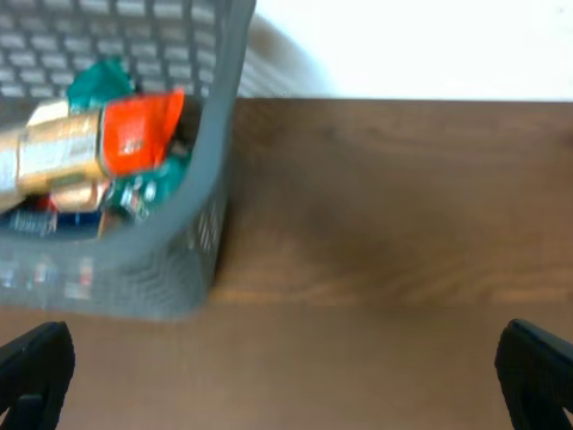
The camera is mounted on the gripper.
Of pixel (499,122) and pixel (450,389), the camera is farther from pixel (499,122).
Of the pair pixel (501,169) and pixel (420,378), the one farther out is pixel (501,169).
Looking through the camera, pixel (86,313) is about 0.44 m away.
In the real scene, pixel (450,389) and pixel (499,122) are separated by 0.43 m, point to point.
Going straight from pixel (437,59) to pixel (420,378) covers 0.45 m.
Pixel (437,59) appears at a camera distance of 0.58 m.
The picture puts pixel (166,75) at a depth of 0.44 m.
